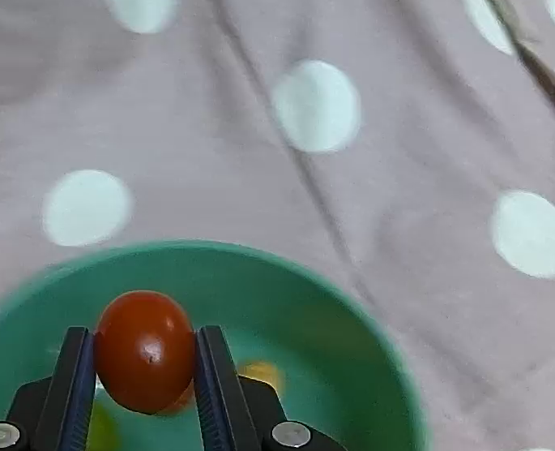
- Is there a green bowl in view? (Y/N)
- Y
